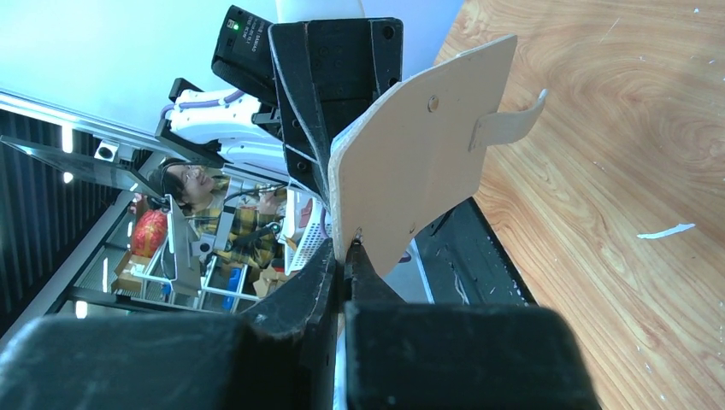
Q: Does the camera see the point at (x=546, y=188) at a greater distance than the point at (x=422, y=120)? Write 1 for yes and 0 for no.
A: 1
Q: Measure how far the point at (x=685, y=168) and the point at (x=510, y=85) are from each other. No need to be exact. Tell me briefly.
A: They're about 244 mm apart.
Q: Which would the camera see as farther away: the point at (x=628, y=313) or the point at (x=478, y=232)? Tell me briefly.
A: My answer is the point at (x=478, y=232).
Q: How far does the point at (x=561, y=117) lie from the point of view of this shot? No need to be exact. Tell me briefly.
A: About 351 mm from the camera.
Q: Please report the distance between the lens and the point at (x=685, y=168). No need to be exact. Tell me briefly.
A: Maybe 235 mm.
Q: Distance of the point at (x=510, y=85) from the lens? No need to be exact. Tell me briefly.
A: It's roughly 445 mm from the lens.
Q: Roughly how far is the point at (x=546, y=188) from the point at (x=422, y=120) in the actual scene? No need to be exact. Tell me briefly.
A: Close to 238 mm.
